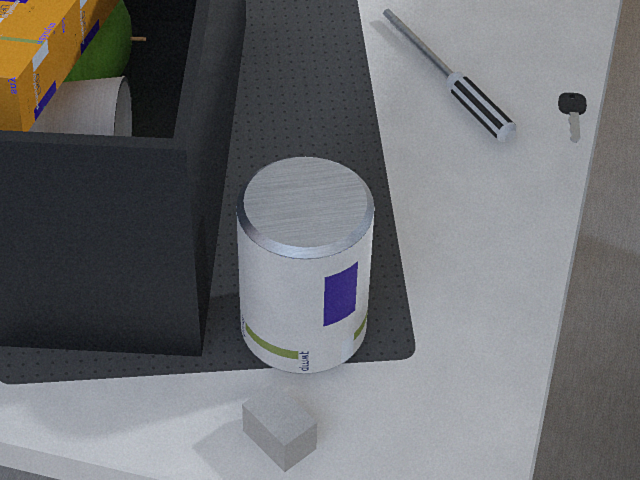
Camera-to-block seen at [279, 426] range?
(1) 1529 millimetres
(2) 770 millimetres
(2)
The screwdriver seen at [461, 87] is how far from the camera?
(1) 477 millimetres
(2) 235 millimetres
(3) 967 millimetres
(3)
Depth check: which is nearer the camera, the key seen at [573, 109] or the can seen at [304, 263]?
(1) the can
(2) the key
(1)
